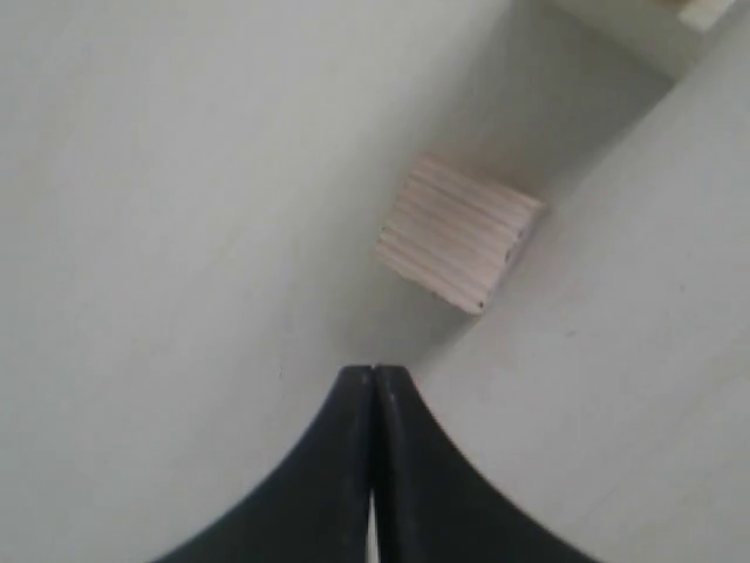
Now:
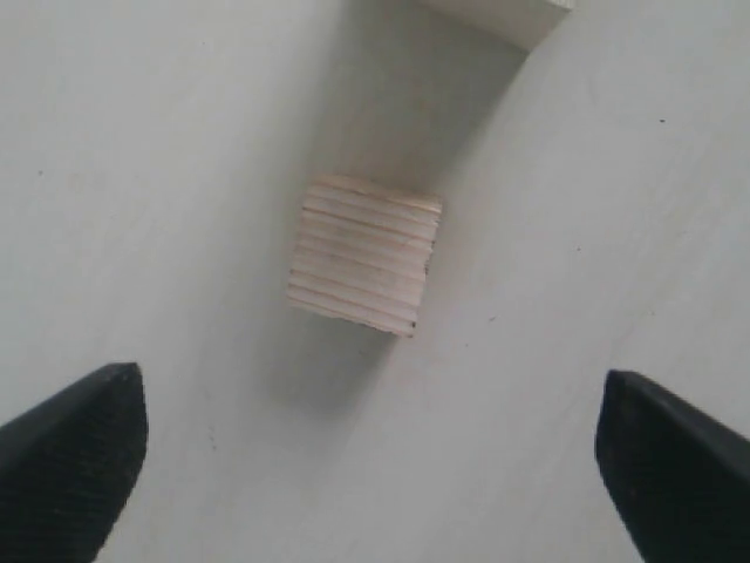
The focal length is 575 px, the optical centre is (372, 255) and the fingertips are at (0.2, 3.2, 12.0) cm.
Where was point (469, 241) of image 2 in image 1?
[567, 251]
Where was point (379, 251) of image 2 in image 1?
[467, 229]
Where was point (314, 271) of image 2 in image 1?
[404, 233]
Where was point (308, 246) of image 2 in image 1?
[404, 210]
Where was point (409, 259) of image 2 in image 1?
[493, 243]
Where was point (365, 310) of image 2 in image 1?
[439, 279]
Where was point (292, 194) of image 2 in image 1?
[405, 168]
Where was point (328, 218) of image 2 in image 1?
[429, 189]
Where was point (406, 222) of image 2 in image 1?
[500, 208]
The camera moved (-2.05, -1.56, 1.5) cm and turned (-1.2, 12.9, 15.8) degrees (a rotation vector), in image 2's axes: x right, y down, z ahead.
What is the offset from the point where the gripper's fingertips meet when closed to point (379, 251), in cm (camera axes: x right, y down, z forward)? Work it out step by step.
In image 1: (467, 229)
Lens distortion: small
Corrected for the turn = (467, 229) rotated by (1.2, -12.9, -15.8) degrees = (326, 210)
Shift in x = 326 - 379 = -53 px
Pixels from centre = 326 - 372 = -46 px
Depth = (focal length * move right - pixels from centre * move ahead) / shift = (575 * (-2.05) - (-46) * 1.5) / (-53) = (-1178.75 - (-69)) / (-53) = -1109.75 / (-53) = 20.9 cm
Right of the camera = (x - centre x) * depth / focal length = (379 - 372) * 20.9 / 575 = 0.3 cm
Down from the camera = (y - centre y) * depth / focal length = (251 - 255) * 20.9 / 575 = -0.1 cm
Offset = (right, down, depth) - fingertips = (0.3, -0.1, 20.9) - (0.2, 3.2, 12.0) = (0.1, -3.3, 8.9) cm
Is that point where the fingertips would close? no
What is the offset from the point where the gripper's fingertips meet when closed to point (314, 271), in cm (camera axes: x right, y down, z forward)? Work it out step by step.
In image 1: (404, 233)
Lens distortion: small
Corrected for the turn = (404, 233) rotated by (1.2, -12.9, -15.8) degrees = (266, 231)
Shift in x = 266 - 314 = -48 px
Pixels from centre = 266 - 372 = -106 px
Depth = (focal length * move right - pixels from centre * move ahead) / shift = (575 * (-2.05) - (-106) * 1.5) / (-48) = (-1178.75 - (-159)) / (-48) = -1019.75 / (-48) = 21.2 cm
Right of the camera = (x - centre x) * depth / focal length = (314 - 372) * 21.2 / 575 = -2.1 cm
Down from the camera = (y - centre y) * depth / focal length = (271 - 255) * 21.2 / 575 = 0.6 cm
Offset = (right, down, depth) - fingertips = (-2.1, 0.6, 21.2) - (0.2, 3.2, 12.0) = (-2.3, -2.6, 9.2) cm
Is that point where the fingertips would close? no
